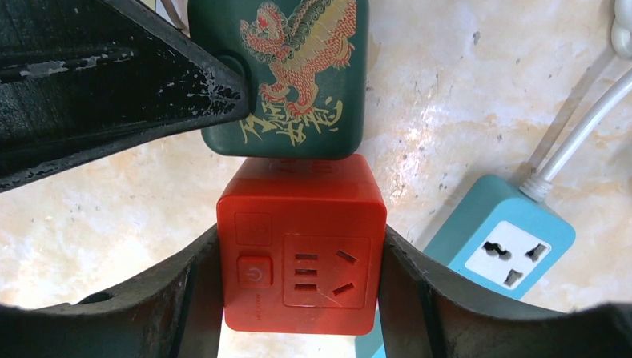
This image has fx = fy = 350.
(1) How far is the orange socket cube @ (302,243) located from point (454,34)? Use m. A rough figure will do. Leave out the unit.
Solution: 0.14
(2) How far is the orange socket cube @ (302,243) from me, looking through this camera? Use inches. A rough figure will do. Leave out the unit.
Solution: 5
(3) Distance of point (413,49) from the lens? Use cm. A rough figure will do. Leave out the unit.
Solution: 18
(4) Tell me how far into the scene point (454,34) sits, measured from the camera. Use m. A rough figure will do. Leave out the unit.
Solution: 0.18
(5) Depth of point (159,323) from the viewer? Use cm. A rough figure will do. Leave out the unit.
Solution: 7
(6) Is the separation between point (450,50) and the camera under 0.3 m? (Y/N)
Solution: Y
